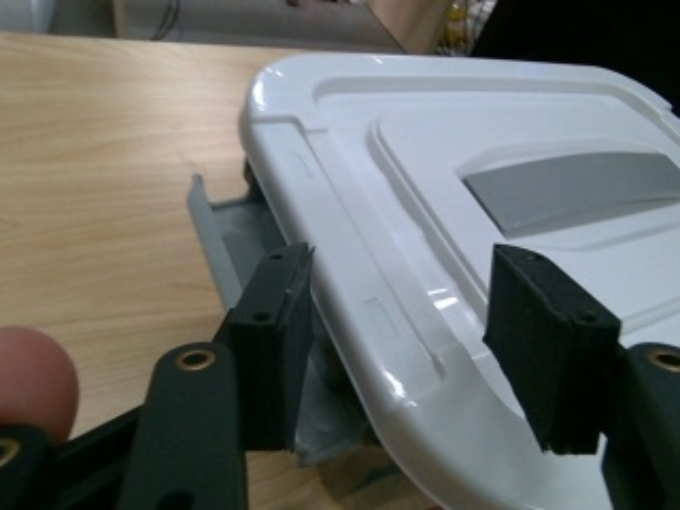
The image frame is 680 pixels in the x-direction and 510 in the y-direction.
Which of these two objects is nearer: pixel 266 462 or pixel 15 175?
pixel 266 462

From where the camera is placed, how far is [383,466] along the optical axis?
21.3 centimetres

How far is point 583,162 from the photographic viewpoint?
8.05 inches

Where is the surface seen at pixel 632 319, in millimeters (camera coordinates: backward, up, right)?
(-154, -22, 101)

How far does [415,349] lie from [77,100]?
0.318 metres

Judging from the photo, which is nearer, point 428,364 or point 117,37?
point 428,364

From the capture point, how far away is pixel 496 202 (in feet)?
0.563

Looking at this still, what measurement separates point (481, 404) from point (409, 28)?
2145 millimetres

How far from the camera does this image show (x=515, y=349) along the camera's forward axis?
89 millimetres

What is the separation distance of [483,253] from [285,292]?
0.087m

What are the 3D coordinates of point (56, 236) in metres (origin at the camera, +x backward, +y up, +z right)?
(-0.248, 0.010, -0.150)

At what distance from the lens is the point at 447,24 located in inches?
75.63

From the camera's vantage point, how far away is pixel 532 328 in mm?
81

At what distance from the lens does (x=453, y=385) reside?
0.316 ft

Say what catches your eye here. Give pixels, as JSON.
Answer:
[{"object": "grey latch", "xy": [219, 239]}]

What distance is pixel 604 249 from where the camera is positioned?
0.571 ft

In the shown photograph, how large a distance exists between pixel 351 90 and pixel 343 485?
0.569 feet

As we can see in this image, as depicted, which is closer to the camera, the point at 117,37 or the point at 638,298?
the point at 638,298
